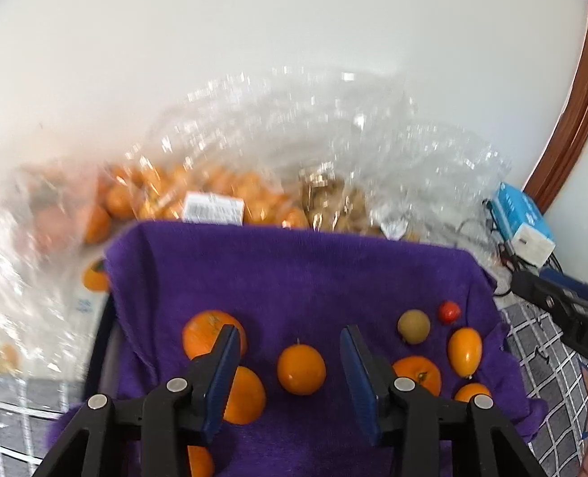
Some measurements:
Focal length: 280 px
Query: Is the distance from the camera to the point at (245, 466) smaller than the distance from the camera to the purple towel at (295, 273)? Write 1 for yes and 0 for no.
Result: 1
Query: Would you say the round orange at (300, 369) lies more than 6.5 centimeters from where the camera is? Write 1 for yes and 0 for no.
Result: 1
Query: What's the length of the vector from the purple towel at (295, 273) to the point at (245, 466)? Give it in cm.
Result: Around 15.4 centimeters.
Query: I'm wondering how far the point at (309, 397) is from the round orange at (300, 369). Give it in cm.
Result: Around 3.0 centimeters.
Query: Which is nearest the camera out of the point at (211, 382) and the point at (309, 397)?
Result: The point at (211, 382).
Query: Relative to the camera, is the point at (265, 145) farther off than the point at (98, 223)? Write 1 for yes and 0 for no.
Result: 1
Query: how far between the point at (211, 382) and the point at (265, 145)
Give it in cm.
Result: Around 23.7 centimeters.
